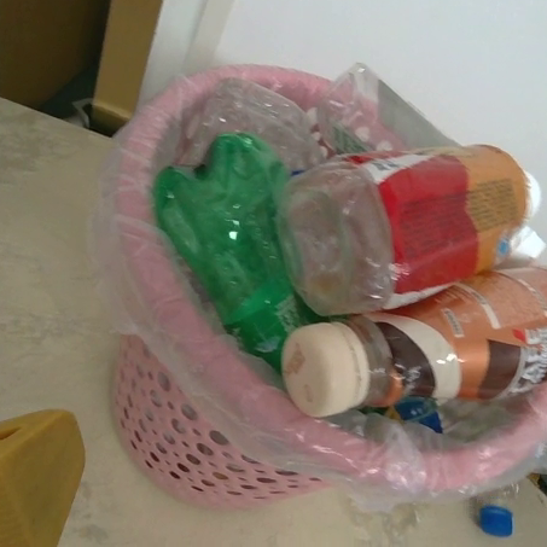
Trimming the image upward from its lower edge, which of the green bottle at <228, 233> or the cream cap at <327, 370> is the last to be trimmed off?
The green bottle

In a frame centered on the cream cap at <327, 370> with image x pointing right, is the x coordinate of the green bottle at <228, 233> positive or negative?
Negative

If the cream cap at <327, 370> is going to bump into the green bottle at <228, 233> by moving sideways, it has to move which way in the picture, left or right?
Left

